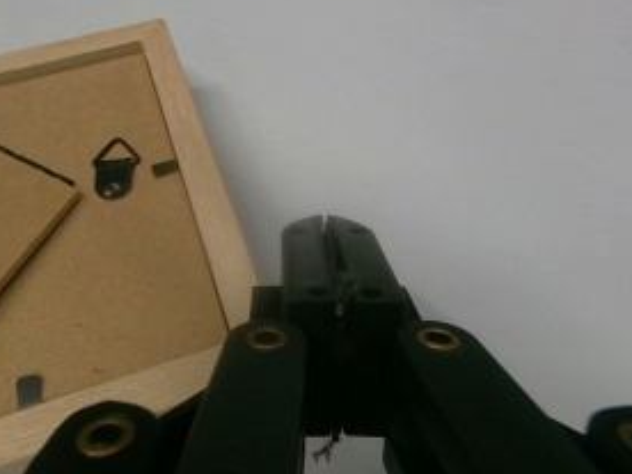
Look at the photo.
From the viewpoint of this photo, point column 610, row 79 is 19.1cm away.
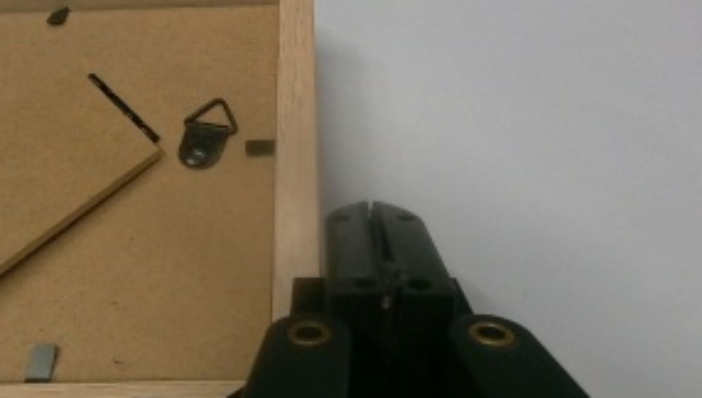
From the viewpoint of this photo, point column 489, row 99 is 16.8cm away.
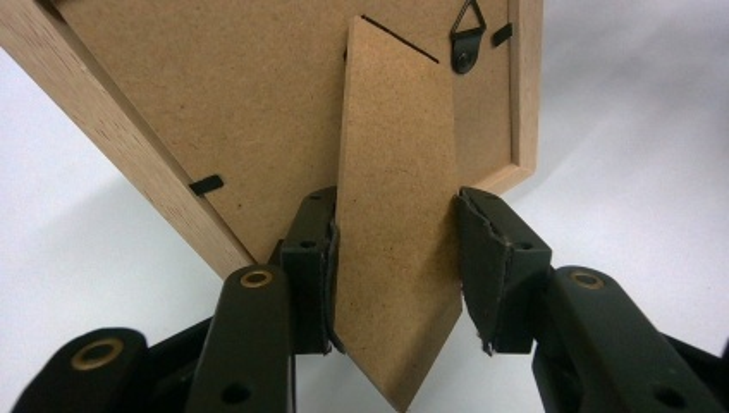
From the viewpoint of this photo, point column 31, row 293 is 16.0cm away.
